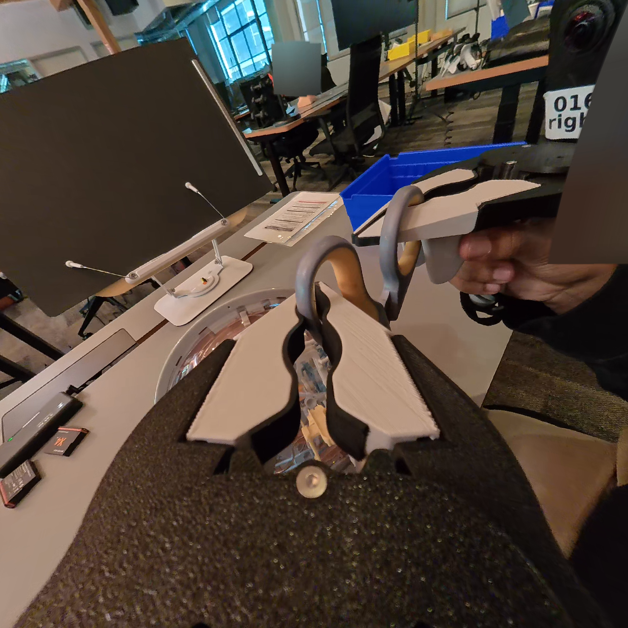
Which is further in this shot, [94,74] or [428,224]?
[94,74]

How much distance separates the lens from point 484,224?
147 mm

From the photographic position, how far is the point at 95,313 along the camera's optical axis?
79.22 inches

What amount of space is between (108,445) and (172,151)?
1.647 feet

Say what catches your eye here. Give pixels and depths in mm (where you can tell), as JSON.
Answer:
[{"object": "white stand", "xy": [190, 298], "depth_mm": 622}, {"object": "blue bin", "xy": [381, 190]}, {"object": "black board", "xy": [101, 153], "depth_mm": 433}, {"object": "printed sheet", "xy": [292, 217], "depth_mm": 789}]

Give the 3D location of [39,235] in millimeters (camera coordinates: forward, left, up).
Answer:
(411, 429, 122)

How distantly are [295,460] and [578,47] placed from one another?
0.300m

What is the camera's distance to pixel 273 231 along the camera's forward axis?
0.762 m

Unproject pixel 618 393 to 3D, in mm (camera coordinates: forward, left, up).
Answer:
(242, -280, -74)

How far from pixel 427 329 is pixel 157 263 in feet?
1.535

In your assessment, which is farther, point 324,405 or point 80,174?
point 80,174

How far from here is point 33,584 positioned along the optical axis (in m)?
0.292

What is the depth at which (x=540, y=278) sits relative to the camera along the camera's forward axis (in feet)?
0.625

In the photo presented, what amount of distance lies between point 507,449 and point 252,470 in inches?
2.32

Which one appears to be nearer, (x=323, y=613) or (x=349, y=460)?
(x=323, y=613)

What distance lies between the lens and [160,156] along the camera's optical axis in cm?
47.1

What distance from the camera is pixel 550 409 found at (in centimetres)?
88.9

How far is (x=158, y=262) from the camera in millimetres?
472
